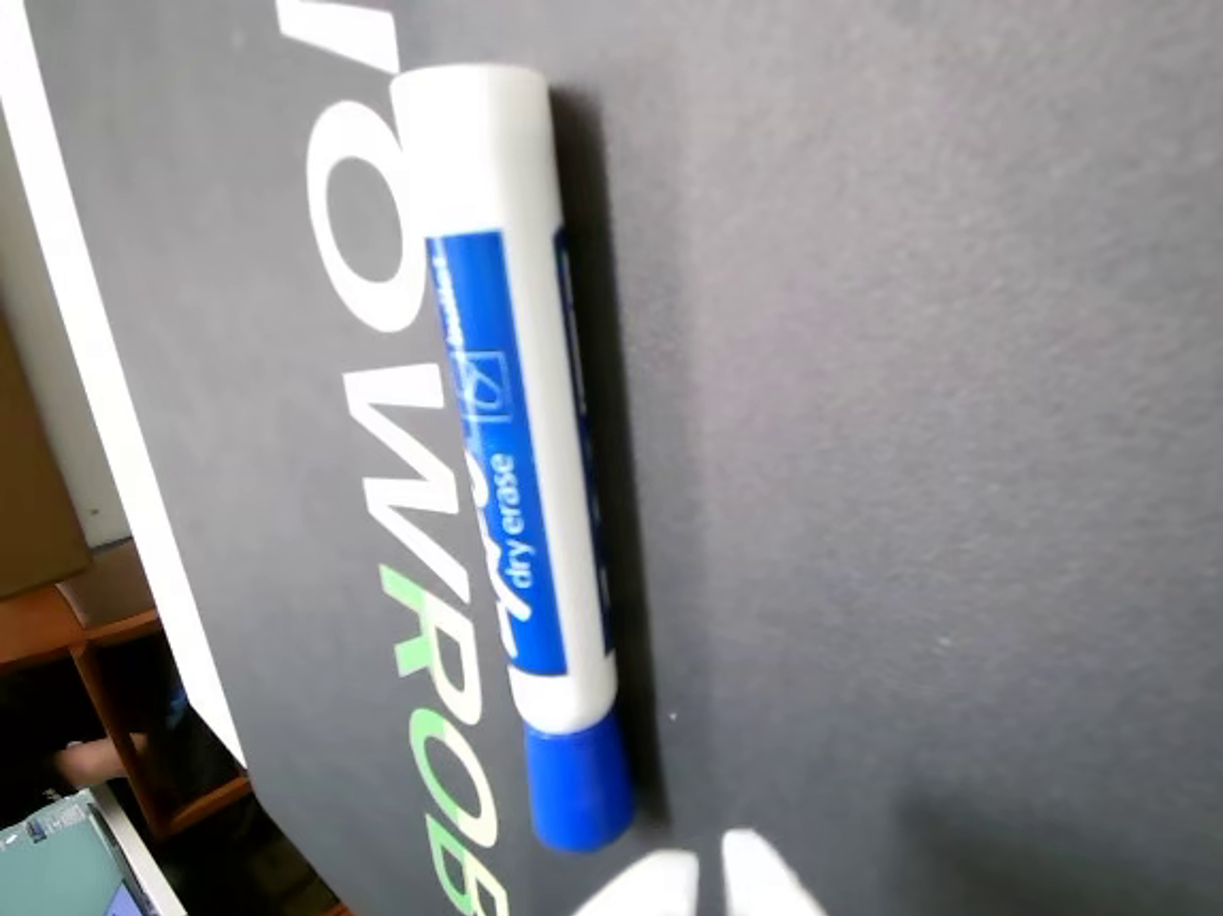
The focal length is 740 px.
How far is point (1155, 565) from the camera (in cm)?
6.7
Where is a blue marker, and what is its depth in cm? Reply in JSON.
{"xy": [525, 427], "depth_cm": 9.9}
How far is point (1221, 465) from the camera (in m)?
0.06
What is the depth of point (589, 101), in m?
0.09
